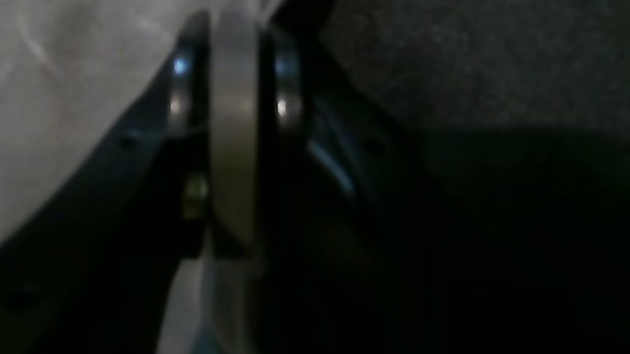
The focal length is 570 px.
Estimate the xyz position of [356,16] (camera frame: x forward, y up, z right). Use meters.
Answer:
(0.126, 0.036, 0.009)

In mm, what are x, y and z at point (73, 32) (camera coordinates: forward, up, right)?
(133, 36, -60)

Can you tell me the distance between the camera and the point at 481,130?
0.411ft

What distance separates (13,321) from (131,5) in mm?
93

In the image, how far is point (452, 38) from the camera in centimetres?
12.4

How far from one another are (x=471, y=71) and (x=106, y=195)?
84mm

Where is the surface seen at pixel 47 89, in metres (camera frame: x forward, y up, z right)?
(0.136, 0.022, -0.068)

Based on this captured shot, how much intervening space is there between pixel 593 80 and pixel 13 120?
13.6cm

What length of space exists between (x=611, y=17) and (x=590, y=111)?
1.9 cm

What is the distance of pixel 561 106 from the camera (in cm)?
12.1

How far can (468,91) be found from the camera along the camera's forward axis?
125 mm

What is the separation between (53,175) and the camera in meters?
0.139

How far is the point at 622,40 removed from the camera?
117 mm

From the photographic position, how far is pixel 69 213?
0.223 feet

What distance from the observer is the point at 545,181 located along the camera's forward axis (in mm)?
124

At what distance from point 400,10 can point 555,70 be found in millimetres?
34

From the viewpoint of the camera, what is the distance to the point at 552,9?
119mm
